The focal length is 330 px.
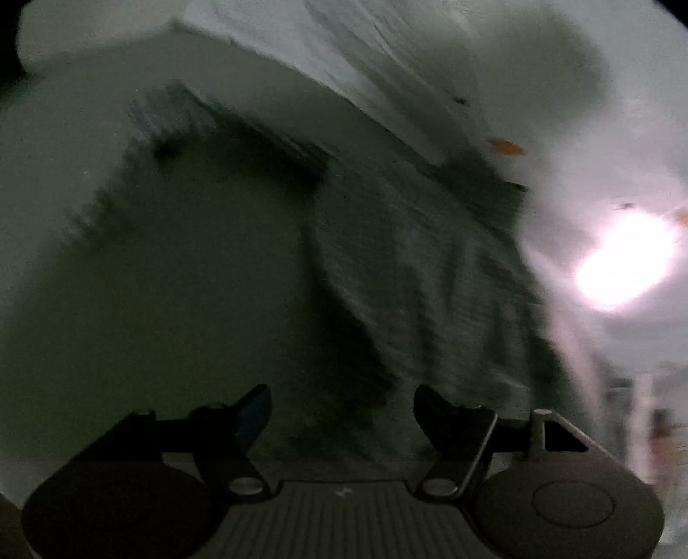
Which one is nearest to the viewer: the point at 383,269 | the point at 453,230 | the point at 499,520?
the point at 499,520

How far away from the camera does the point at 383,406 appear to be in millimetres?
213

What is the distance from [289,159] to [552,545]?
338 mm

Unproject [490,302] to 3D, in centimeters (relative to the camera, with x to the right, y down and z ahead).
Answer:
(17.6, 2.5, 36.6)

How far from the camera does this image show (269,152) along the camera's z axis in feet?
1.007

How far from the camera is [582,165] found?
1.423ft

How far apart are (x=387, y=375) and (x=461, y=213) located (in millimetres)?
323

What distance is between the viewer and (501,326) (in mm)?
355

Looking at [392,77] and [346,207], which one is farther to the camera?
[392,77]

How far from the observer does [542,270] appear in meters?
0.619

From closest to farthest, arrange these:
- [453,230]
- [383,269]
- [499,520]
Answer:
[499,520] < [383,269] < [453,230]

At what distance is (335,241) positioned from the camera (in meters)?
0.273

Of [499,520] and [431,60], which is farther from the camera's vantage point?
[431,60]

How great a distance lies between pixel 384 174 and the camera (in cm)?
39.0

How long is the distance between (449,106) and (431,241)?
27.8cm

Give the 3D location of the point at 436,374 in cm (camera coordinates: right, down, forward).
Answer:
(7.6, 7.6, 25.2)

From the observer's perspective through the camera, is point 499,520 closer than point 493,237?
Yes

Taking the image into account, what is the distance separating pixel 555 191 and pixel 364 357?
1.662ft

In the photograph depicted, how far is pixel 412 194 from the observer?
1.323 ft

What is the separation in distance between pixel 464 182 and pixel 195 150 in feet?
1.251

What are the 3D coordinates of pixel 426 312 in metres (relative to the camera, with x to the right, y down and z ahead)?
(0.074, 0.029, 0.288)

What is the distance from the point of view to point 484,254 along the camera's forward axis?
0.424m

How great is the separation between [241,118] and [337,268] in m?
0.185
